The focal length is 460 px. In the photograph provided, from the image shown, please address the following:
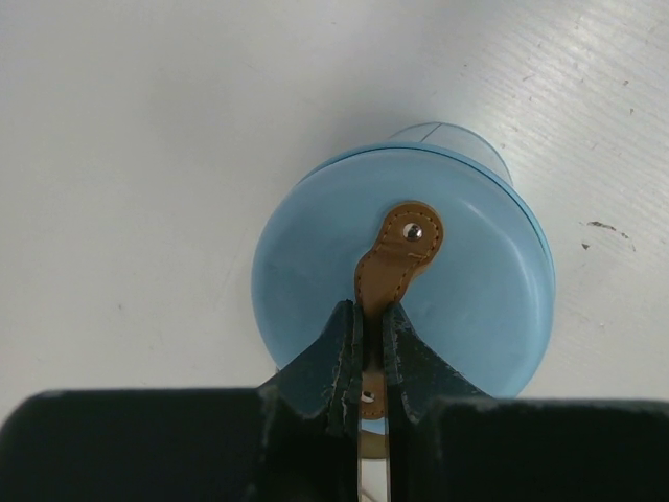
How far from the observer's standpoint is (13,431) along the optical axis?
0.112ft

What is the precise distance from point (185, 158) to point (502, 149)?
0.225 m

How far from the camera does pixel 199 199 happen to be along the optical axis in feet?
1.164

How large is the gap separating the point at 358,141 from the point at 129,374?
313 millimetres

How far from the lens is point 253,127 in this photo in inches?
12.66

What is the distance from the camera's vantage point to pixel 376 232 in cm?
14.4

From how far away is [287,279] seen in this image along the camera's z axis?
15.7 cm

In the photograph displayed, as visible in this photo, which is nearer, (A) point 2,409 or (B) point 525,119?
(B) point 525,119

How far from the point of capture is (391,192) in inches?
5.53

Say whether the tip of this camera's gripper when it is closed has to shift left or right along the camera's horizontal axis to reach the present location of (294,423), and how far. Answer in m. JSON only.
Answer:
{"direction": "left", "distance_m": 0.017}

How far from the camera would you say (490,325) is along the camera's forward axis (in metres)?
0.143

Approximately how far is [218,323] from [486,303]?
291 mm

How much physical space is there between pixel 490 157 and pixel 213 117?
0.630ft

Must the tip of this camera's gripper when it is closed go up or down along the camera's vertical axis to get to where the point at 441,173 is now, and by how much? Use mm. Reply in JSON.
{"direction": "up", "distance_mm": 44}

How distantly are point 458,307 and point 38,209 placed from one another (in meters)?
0.393

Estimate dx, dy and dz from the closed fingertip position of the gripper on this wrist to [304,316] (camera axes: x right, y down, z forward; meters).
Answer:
(-0.023, 0.003, 0.011)

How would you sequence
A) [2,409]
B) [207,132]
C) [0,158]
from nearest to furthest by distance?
[207,132]
[0,158]
[2,409]

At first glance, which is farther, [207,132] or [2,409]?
[2,409]

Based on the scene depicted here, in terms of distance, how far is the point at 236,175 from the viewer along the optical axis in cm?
33.8

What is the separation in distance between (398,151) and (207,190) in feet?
0.774

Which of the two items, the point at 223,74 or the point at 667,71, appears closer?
the point at 667,71

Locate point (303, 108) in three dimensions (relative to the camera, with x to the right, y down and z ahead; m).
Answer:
(-0.020, -0.095, 0.307)

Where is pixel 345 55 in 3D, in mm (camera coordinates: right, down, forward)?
(7, -123, 287)

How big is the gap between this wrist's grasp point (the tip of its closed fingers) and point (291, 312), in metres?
0.031

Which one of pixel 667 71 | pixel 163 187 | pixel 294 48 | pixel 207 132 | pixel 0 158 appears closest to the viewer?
pixel 667 71

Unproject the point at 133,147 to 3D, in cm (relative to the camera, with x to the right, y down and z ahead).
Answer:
(-15.0, -7.7, 35.7)

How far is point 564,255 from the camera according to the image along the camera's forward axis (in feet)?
0.939
